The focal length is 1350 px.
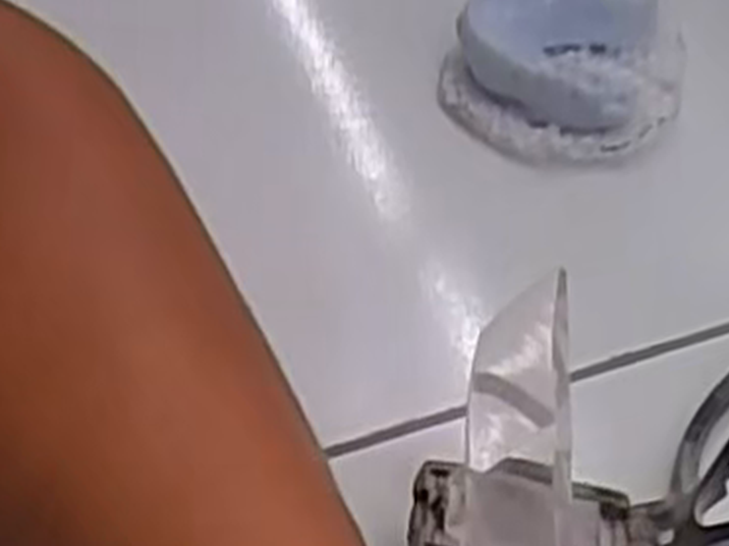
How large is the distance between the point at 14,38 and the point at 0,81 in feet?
0.049

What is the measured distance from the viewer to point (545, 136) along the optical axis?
0.380m

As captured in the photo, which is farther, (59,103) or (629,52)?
(629,52)

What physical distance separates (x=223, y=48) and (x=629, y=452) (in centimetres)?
63.1

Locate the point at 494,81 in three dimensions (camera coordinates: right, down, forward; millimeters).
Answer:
(38, -56, 392)

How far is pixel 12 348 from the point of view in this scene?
280mm

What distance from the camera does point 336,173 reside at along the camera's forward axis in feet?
3.174

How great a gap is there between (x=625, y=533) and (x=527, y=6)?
18.9 cm

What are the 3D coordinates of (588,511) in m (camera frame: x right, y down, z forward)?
(0.048, 0.051, 0.285)

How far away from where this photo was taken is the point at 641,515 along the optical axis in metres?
0.289

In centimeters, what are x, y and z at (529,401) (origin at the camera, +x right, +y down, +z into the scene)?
(3.7, 2.9, 30.5)

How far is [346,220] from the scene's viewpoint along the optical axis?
1014 mm

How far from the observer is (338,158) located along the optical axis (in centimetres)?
95.9

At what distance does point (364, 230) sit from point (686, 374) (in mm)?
692

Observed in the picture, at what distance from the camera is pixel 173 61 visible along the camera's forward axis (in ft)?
3.091

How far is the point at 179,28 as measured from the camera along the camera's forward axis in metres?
0.912

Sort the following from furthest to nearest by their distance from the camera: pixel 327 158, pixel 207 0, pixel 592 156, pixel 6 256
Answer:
pixel 327 158 → pixel 207 0 → pixel 592 156 → pixel 6 256

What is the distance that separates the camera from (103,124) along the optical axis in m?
0.294

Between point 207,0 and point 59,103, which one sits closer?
point 59,103

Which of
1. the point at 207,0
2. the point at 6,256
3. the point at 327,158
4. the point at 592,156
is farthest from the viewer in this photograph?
the point at 327,158

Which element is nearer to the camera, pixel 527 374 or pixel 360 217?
pixel 527 374

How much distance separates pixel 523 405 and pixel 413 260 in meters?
0.711
